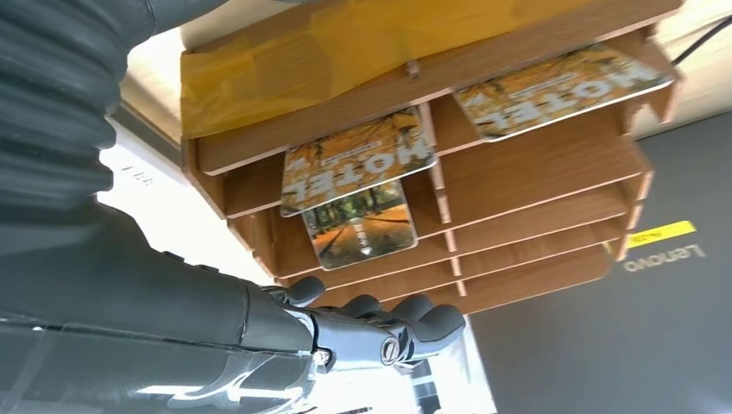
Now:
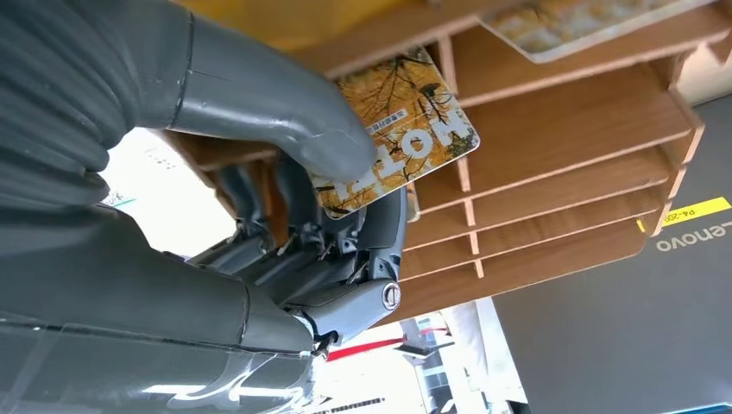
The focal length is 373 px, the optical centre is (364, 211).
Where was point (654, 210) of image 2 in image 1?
[617, 238]
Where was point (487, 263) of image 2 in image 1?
[468, 283]
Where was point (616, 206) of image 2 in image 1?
[583, 234]
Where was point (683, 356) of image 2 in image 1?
[649, 373]
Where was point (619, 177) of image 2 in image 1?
[583, 208]
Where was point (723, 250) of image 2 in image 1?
[687, 271]
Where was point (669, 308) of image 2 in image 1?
[637, 327]
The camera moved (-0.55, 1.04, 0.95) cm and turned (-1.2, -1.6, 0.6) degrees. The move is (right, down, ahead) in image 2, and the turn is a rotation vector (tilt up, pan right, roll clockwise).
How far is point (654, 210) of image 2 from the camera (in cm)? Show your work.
Match in image 1: (617, 238)
Lens distortion: small
With the camera's turn undone = (617, 238) rotated by (1.2, 1.6, -0.6) degrees = (632, 228)
Disparity in x = 632 - 654 = -22 px
Pixels from centre = 632 - 364 = 268 px
Depth = (focal length · move right - pixels from centre · move ahead) / disparity = (373 · (-0.55) - 268 · 0.95) / (-22) = (-205.15 - 254.6) / (-22) = -459.75 / (-22) = 20.9 cm
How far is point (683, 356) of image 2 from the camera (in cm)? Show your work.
Match in image 1: (649, 373)
Lens distortion: small
With the camera's turn undone = (649, 373) rotated by (1.2, 1.6, -0.6) degrees = (665, 364)
Disparity in x = 665 - 683 = -18 px
Pixels from centre = 665 - 364 = 301 px
Depth = (focal length · move right - pixels from centre · move ahead) / disparity = (373 · (-0.55) - 301 · 0.95) / (-18) = (-205.15 - 285.95) / (-18) = -491.1 / (-18) = 27.3 cm
